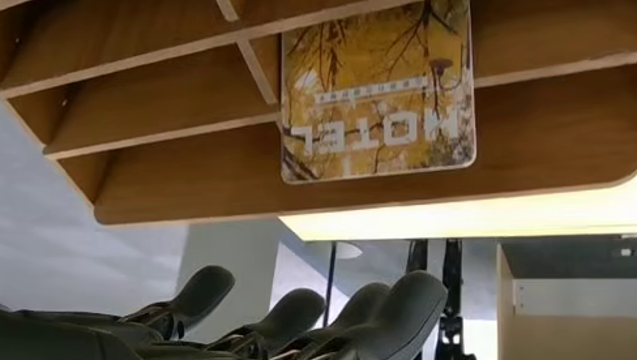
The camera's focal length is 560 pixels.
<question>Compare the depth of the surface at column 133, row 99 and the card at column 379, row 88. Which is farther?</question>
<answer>I'd go with the surface at column 133, row 99.</answer>
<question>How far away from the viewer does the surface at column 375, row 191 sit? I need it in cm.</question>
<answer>I'd estimate 16.2 centimeters.</answer>
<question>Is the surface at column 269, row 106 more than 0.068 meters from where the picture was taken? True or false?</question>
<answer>True</answer>
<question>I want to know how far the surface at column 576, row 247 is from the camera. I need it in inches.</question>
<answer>Estimated at 86.4 inches.</answer>
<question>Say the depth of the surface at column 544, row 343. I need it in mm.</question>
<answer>About 2379 millimeters.</answer>
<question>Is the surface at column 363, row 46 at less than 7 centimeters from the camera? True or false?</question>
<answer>False</answer>
